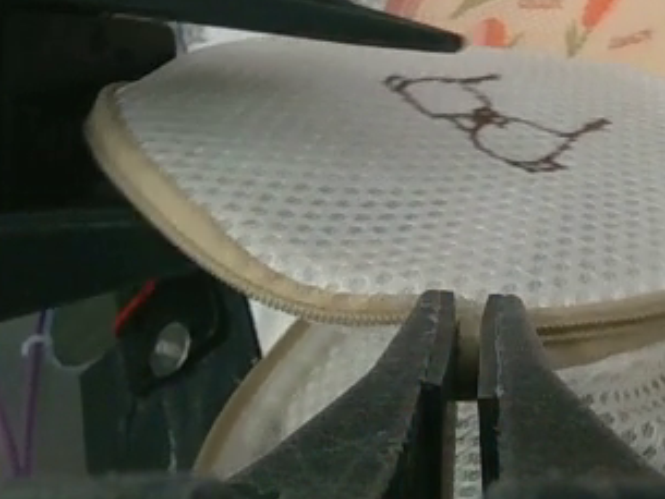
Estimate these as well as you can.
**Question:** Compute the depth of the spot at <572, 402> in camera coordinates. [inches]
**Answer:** Approximately 3.7 inches.

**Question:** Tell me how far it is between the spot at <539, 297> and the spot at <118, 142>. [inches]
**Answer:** Approximately 3.3 inches.

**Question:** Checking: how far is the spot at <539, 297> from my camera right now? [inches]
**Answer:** Approximately 6.0 inches.

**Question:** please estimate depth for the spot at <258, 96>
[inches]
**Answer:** Approximately 8.1 inches.

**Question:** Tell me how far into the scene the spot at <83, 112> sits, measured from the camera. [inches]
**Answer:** Approximately 7.8 inches.

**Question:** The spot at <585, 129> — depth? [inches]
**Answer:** Approximately 8.0 inches.

